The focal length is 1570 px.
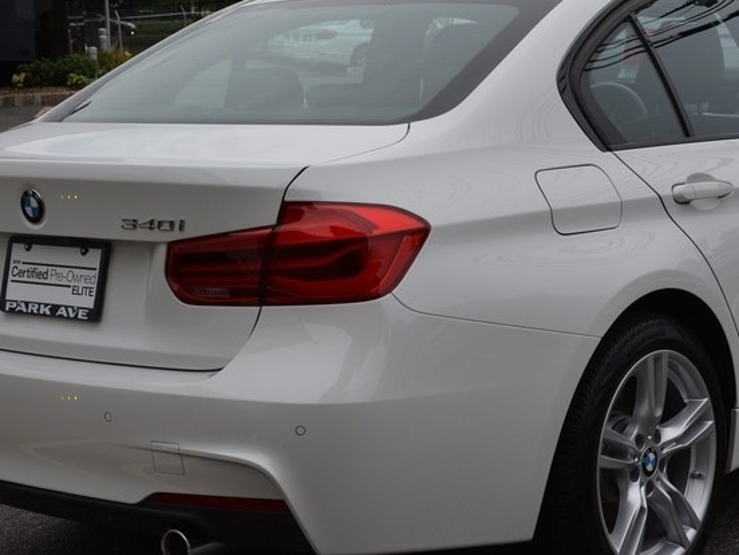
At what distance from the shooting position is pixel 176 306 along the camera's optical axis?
337 centimetres

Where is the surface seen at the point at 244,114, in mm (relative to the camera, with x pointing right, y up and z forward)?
(-307, 400, 3890)

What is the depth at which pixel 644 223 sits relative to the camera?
382cm

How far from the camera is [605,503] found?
3.82 m

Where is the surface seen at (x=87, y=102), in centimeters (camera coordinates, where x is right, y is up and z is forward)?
(-78, 49, 443)

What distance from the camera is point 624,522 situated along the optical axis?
382 centimetres

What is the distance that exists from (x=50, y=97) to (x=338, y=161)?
25265 mm

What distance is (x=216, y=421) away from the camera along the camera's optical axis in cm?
325

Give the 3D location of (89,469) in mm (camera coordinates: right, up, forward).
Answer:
(-599, -411, 3432)

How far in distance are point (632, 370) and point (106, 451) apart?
48.8 inches

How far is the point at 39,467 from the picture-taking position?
139 inches

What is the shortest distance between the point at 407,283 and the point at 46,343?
86cm

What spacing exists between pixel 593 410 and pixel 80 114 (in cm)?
164

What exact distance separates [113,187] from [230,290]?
376mm

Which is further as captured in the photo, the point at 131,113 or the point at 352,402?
the point at 131,113

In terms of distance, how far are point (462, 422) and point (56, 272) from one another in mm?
978

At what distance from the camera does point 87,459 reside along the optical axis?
343 cm

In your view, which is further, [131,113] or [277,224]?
[131,113]

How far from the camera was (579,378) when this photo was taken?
357 cm

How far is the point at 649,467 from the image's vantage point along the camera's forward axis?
389 centimetres
